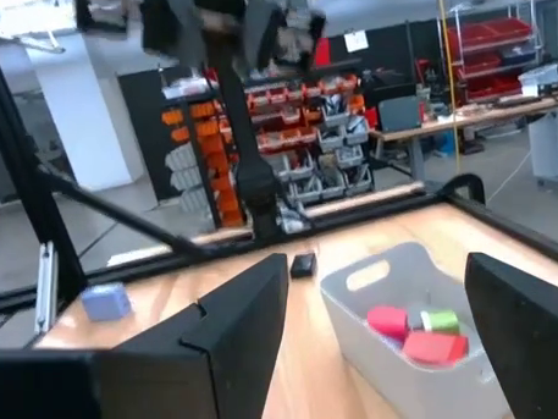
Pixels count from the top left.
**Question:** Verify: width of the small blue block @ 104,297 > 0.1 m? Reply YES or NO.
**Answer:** NO.

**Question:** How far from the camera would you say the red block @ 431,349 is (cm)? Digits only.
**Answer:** 35.9

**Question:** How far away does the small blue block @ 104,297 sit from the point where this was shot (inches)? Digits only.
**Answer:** 23.5

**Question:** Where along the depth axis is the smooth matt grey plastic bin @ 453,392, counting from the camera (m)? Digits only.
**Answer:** 0.271

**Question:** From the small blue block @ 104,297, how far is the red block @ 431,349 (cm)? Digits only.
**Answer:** 50.0

